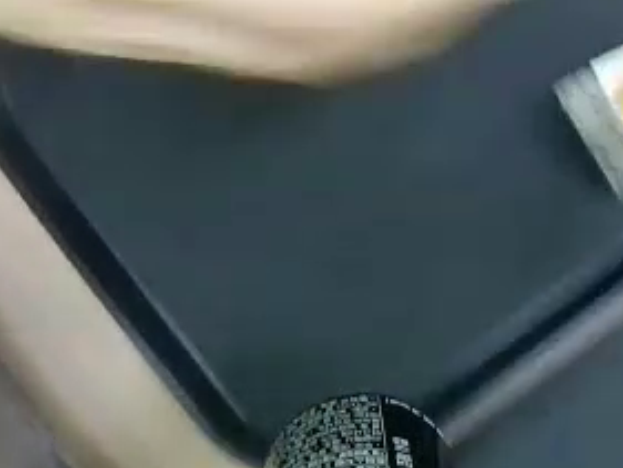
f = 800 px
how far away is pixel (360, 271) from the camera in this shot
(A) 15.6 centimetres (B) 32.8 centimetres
B

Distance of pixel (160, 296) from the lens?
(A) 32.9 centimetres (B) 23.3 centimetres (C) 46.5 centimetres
A

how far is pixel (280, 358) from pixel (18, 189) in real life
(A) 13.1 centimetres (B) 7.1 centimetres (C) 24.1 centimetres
A

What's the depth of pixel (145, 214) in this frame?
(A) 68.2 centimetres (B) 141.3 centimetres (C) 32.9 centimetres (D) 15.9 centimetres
C

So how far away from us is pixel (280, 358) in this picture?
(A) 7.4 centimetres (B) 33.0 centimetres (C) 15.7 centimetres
B

